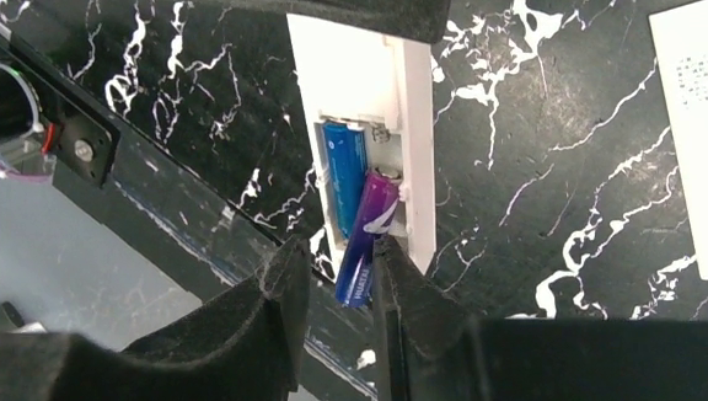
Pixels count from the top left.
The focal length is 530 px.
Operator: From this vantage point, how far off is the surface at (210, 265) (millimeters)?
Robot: 470 mm
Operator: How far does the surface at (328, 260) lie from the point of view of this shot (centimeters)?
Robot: 41.0 cm
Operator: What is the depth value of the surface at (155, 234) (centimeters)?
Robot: 48.4 cm
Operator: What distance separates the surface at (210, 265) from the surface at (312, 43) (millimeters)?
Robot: 378 mm
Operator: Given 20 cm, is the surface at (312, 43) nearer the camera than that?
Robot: Yes
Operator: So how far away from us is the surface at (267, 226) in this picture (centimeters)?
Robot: 42.2 cm
